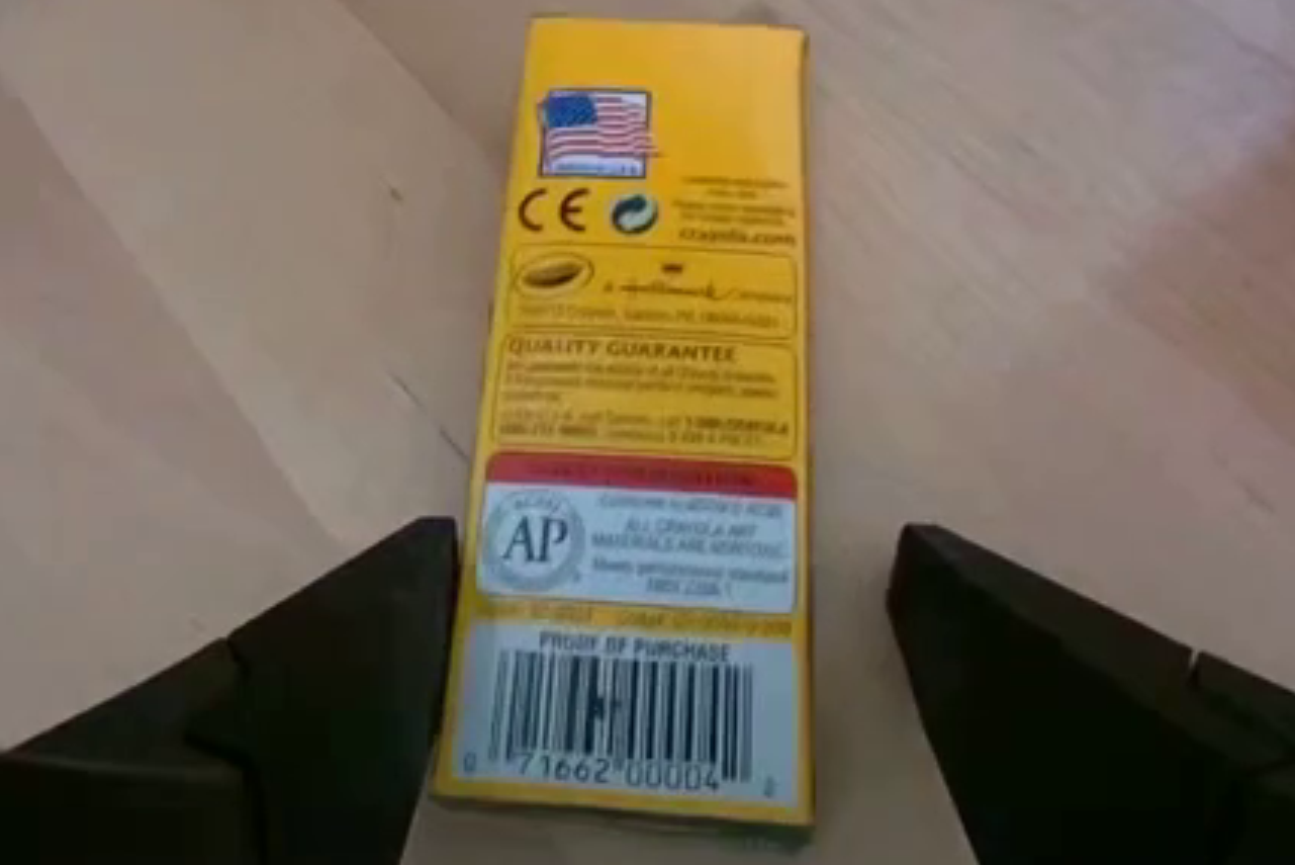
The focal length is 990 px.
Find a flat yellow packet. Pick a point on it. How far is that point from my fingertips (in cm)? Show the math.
Where the fingertips would meet: at (673, 564), depth: about 11.0 cm
Flat yellow packet: at (647, 383), depth: about 11.4 cm
Forward = object depth - fingertip depth = 11.4 - 11.0 = 0.4 cm
Right of the fingertips: about -0.3 cm
Down from the fingertips: about -2.0 cm
Total distance = sqrt(forward^2 + right^2 + down^2) = sqrt(0.4^2 + (-0.3)^2 + (-2.0)^2) = 2.1 cm
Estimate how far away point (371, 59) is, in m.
0.15
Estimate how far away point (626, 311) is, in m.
0.12
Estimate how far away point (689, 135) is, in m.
0.13
